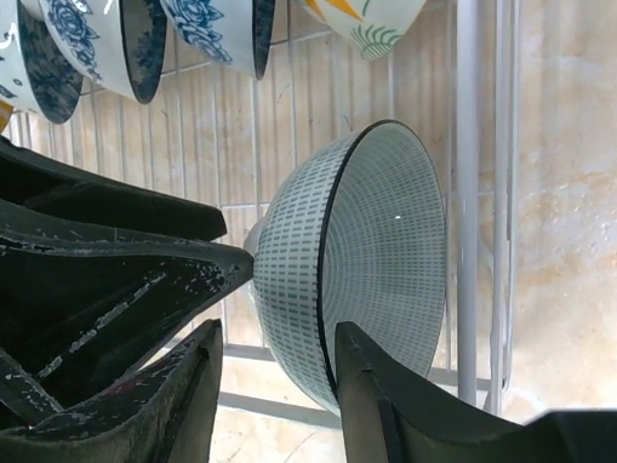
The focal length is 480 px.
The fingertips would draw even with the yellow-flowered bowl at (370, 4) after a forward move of 9.1 cm.
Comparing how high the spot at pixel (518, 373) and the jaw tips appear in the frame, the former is lower.
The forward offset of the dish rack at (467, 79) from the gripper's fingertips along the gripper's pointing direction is 2.9 cm.
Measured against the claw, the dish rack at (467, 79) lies right.
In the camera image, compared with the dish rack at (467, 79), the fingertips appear lower.
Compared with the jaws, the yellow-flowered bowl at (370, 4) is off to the right.
